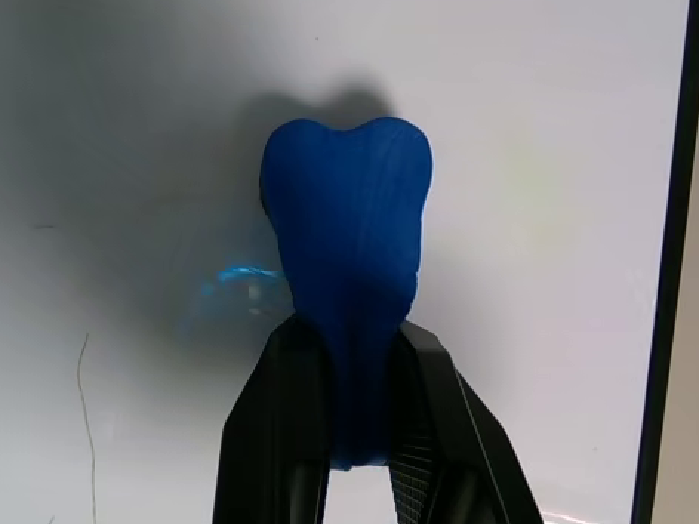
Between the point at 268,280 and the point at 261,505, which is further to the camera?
the point at 268,280

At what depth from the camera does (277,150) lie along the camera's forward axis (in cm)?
12.4

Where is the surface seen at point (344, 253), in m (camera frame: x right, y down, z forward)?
(-0.001, -0.002, 0.119)

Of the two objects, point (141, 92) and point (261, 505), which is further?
point (141, 92)

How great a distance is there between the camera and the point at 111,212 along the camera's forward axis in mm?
133

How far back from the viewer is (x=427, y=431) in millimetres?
89

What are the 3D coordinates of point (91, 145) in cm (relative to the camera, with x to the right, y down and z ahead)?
(-5.7, -2.6, 12.9)

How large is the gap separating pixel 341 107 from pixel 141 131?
0.048m

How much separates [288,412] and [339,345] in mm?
30

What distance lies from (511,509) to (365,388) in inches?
1.74

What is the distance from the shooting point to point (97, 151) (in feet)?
0.426

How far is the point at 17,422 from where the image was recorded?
0.436 feet

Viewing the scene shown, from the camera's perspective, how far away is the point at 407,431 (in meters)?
0.101

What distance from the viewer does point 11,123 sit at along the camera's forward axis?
0.406ft

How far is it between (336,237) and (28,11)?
0.080 metres

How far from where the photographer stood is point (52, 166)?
0.128 metres
